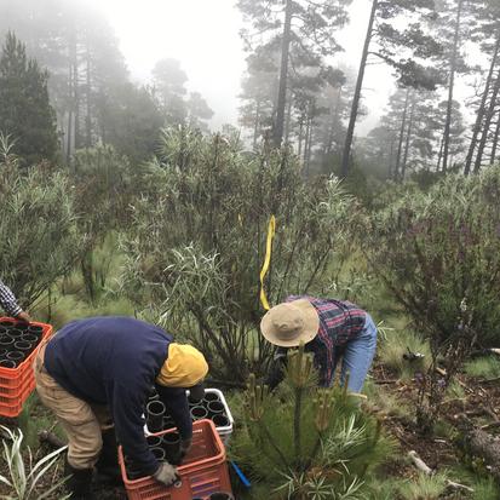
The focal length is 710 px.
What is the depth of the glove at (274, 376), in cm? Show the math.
Edge pixels: (280, 359), (271, 390)
True span ≈ 22.2 cm
Span in pixels = √((280 - 271)² + (390 - 359)²) = 32 px
Depth = focal length × true span / span in pixels = 710 × 22.2 / 32 = 492.6 cm
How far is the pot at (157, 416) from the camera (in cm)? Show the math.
Edge pixels: (155, 395), (156, 432)
True span ≈ 21.3 cm
Span in pixels = √((156 - 155)² + (432 - 395)²) = 37 px
Depth = focal length × true span / span in pixels = 710 × 21.3 / 37 = 408.7 cm
